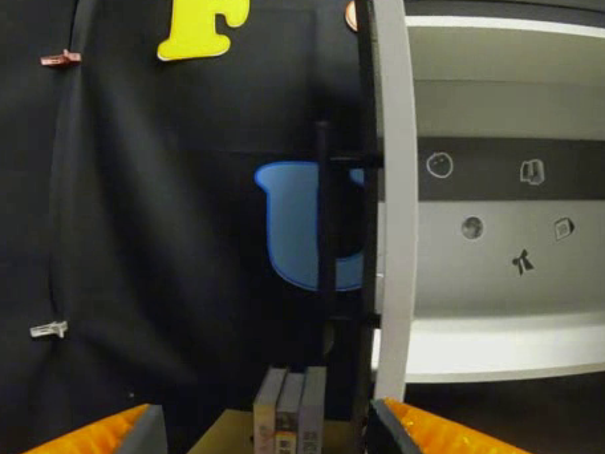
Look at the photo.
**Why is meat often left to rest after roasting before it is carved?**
Resting helps the meat keep more of its juices when it is cut.

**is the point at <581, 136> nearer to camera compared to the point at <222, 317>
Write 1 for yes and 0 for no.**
1

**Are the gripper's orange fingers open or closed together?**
Open

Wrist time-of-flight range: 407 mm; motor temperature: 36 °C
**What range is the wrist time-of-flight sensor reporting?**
407 mm

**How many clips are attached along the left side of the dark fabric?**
There are two clips on the left side of the fabric.

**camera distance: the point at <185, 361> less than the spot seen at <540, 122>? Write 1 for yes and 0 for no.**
0

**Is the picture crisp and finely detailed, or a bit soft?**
The picture is a bit soft, with fine details blurred.

